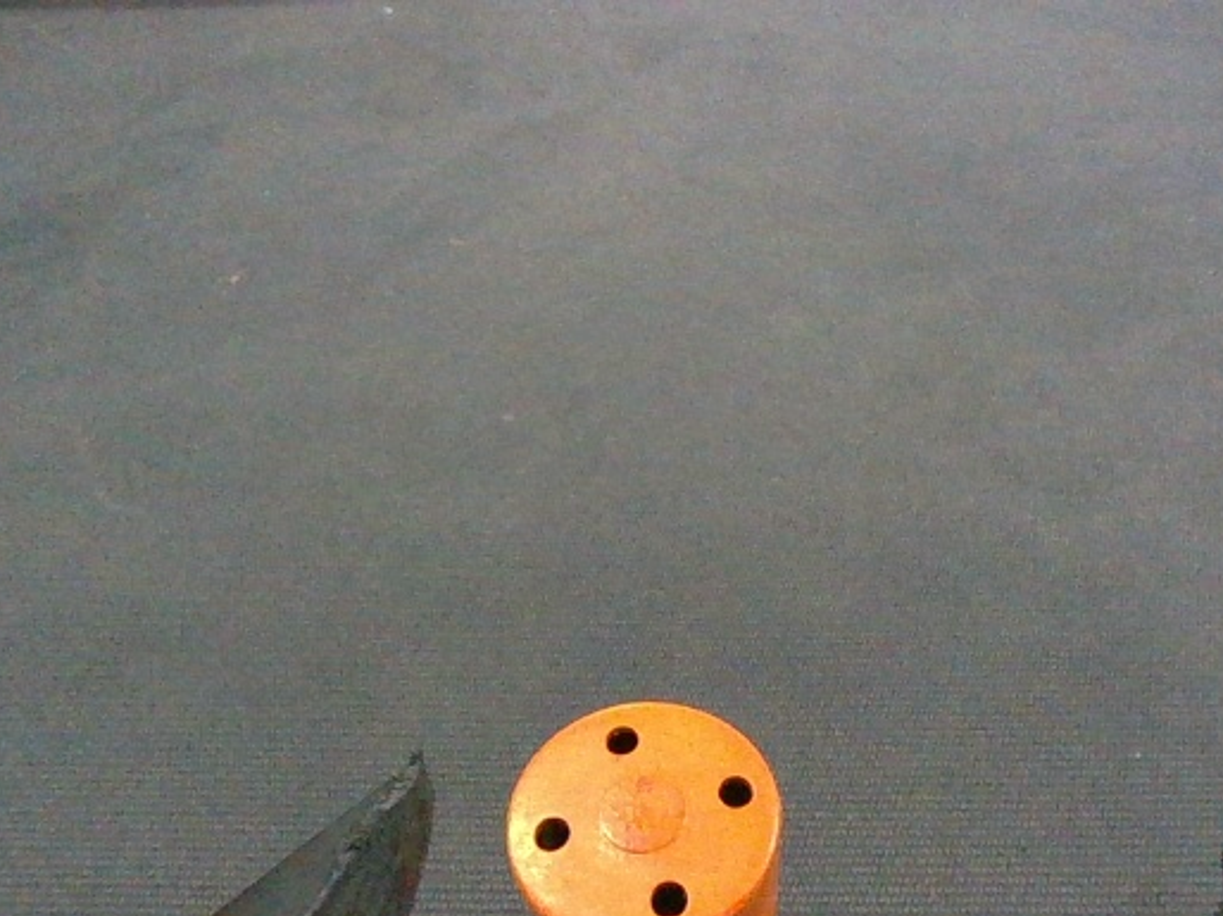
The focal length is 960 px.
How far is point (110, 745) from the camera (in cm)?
26.6
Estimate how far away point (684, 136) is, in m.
0.566
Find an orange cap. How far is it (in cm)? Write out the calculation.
Pixel: (646, 814)
Endpoints: (522, 891), (776, 891)
Size in pixels = 776 - 522 = 254 px
Physical size ≈ 4.0 cm
Depth = focal length · physical size / size in pixels = 960 · 4.0 / 254 = 15.1 cm
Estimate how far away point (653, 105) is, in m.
0.602
